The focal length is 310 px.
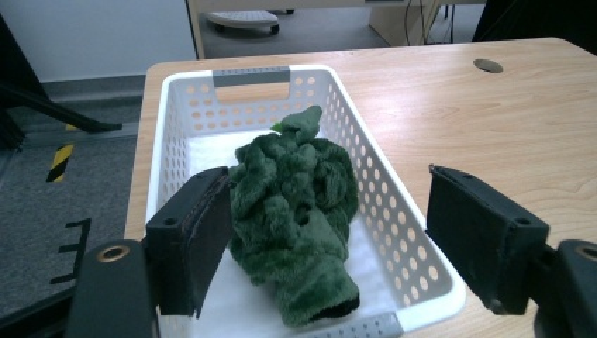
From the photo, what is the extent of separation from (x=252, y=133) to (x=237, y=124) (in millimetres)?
20

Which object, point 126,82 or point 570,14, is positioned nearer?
point 570,14

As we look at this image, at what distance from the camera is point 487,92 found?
45.8 centimetres

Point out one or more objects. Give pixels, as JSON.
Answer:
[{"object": "green plush", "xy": [296, 211]}]

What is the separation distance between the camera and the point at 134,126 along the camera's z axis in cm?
124.2

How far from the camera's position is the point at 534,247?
0.068 m

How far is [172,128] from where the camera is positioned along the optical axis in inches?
10.72

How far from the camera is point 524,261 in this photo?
0.069 meters

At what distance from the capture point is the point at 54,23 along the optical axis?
115.1cm

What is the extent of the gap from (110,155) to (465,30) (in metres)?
1.999

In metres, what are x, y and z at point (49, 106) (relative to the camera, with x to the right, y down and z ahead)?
(-0.879, -0.222, 1.070)

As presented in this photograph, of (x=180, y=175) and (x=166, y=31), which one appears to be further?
(x=166, y=31)

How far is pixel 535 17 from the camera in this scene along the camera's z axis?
42.72 inches

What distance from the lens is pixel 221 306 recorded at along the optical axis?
0.224 m

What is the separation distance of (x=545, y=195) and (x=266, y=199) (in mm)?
310

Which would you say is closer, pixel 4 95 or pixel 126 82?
pixel 4 95

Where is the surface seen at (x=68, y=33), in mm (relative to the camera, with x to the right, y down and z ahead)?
(-902, -533, 1186)

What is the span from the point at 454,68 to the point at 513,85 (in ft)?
0.301
